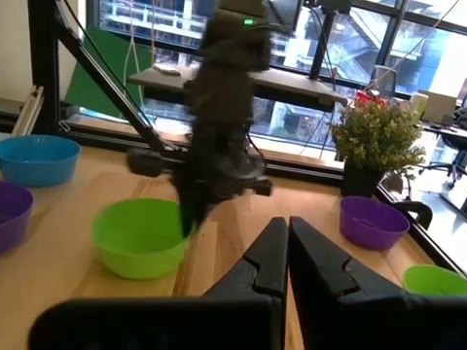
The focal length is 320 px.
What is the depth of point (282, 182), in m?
0.70
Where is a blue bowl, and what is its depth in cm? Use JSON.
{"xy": [50, 150], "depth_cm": 54.1}
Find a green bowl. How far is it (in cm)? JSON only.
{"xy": [140, 243], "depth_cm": 40.8}
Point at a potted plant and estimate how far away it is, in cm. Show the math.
Position in the image: (376, 132)
Opposite edges: (339, 151), (418, 137)
Span in pixels = √((418 − 339)² + (151 − 137)²) = 80 px
True span ≈ 15.0 cm
Distance = focal length × true span ÷ span in pixels = 320 × 15.0 ÷ 80 = 60.0 cm
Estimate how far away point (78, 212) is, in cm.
44.4
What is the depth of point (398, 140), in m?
0.59
